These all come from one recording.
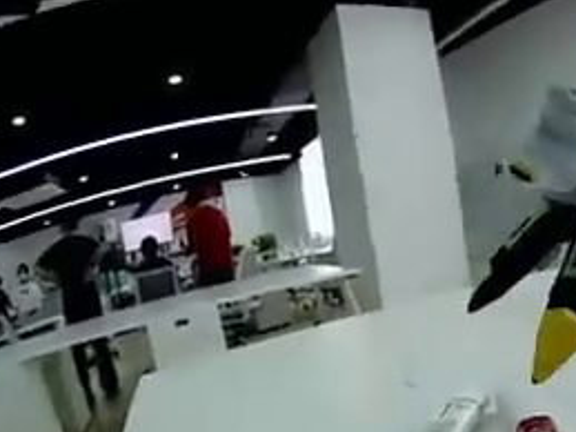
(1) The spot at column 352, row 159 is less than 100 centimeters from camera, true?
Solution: no
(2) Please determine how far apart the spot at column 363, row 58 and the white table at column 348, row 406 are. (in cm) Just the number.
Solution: 268
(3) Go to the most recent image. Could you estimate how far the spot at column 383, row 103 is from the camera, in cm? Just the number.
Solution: 294
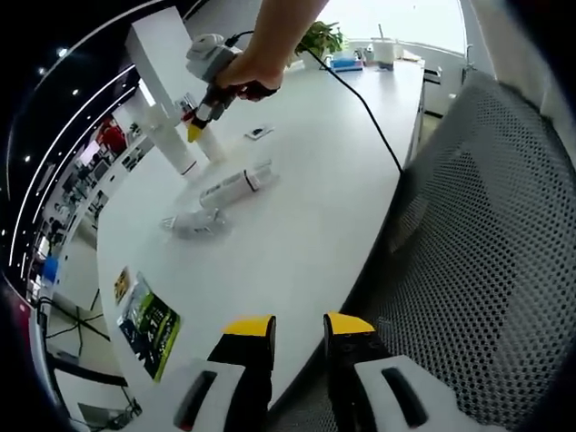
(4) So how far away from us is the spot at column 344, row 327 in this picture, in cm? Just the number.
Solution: 9
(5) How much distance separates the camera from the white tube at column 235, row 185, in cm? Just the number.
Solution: 26
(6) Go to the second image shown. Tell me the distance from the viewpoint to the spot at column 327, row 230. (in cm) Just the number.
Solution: 20
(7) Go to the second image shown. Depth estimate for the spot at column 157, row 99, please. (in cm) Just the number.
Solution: 199
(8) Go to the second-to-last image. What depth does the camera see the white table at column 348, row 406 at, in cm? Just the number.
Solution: 60
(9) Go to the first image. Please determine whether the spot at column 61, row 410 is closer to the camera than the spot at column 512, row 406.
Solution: no
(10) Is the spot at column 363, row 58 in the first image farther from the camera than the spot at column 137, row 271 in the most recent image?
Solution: yes
